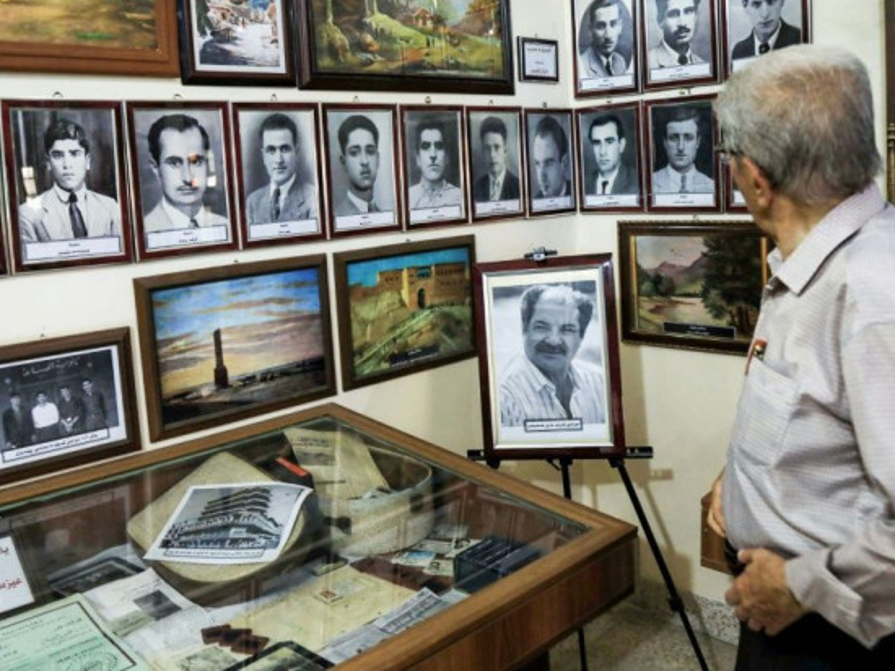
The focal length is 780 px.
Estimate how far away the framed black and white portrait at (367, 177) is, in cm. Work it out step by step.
Edges: (356, 104), (364, 232)
Physical size ≈ 39.3 cm
Size in pixels = sqrt((364 - 356)^2 + (232 - 104)^2) = 128 px
Depth = focal length * physical size / size in pixels = 780 * 39.3 / 128 = 239.5 cm
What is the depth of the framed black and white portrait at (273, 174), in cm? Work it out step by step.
Edges: (276, 103), (286, 242)
Physical size ≈ 39.0 cm
Size in pixels = sqrt((286 - 276)^2 + (242 - 103)^2) = 139 px
Depth = focal length * physical size / size in pixels = 780 * 39.0 / 139 = 218.8 cm
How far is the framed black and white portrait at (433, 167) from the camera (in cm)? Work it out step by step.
Edges: (431, 105), (437, 225)
Physical size ≈ 39.8 cm
Size in pixels = sqrt((437 - 431)^2 + (225 - 105)^2) = 120 px
Depth = focal length * physical size / size in pixels = 780 * 39.8 / 120 = 258.7 cm
